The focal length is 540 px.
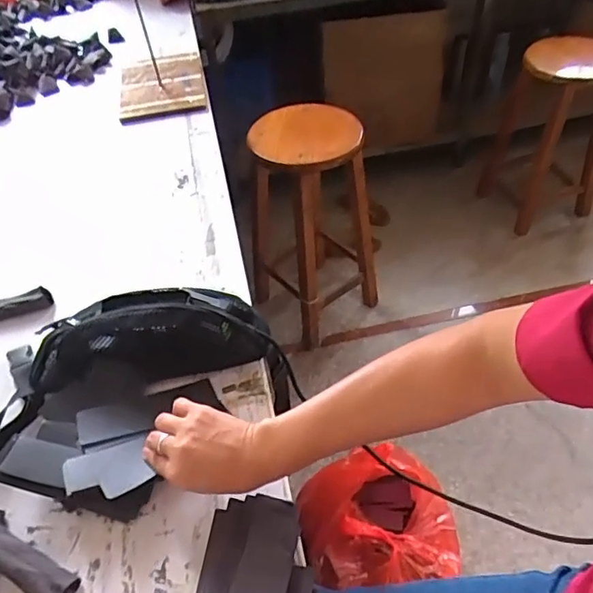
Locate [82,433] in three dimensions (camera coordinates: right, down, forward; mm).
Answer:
(-230, 148, 578)

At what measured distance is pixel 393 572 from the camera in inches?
39.07

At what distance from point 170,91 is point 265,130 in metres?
0.301

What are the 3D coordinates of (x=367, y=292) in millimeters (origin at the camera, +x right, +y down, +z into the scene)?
(228, -14, 1716)

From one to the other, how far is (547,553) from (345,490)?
1.658 feet

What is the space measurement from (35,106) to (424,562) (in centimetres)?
124.4

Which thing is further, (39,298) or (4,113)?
(4,113)

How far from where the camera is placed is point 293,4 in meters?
1.544

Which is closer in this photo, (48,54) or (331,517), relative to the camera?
(331,517)

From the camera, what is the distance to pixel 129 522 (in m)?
0.536

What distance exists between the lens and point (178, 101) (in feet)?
3.733

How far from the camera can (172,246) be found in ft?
2.811

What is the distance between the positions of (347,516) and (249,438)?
64.4 centimetres

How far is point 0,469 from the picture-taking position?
1.738 ft

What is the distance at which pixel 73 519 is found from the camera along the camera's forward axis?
542mm

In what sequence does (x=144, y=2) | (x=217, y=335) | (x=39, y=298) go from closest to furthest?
(x=217, y=335) < (x=39, y=298) < (x=144, y=2)

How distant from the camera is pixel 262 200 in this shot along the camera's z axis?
156.5 centimetres

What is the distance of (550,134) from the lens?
1.794 m

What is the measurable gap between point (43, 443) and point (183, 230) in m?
0.390

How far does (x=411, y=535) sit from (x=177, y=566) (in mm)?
664

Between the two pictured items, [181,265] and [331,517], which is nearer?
[181,265]

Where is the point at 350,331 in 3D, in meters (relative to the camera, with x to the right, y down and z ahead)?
(0.166, 0.109, 1.669)

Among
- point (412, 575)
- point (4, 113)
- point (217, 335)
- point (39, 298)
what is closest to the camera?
point (217, 335)
